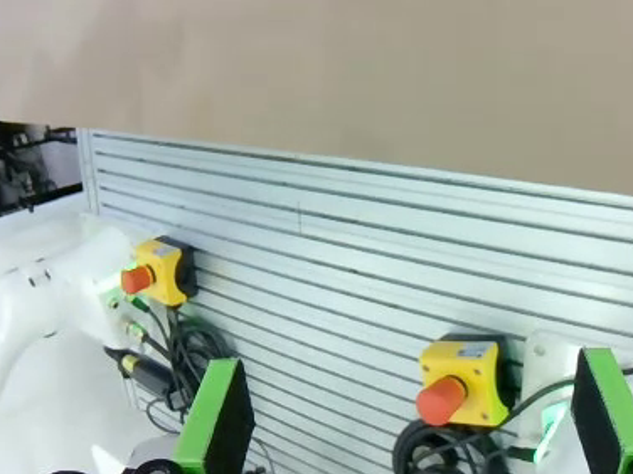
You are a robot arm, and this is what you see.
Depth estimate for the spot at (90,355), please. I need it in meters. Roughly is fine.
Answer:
Depth: 1.17 m.
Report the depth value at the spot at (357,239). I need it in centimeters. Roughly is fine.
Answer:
Depth: 67 cm.
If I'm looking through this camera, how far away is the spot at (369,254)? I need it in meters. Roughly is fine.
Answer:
Depth: 0.67 m.
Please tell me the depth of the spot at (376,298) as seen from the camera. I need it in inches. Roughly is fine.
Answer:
27 in.
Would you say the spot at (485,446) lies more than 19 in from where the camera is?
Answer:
Yes
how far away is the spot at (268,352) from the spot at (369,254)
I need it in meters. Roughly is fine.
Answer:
About 0.26 m apart.
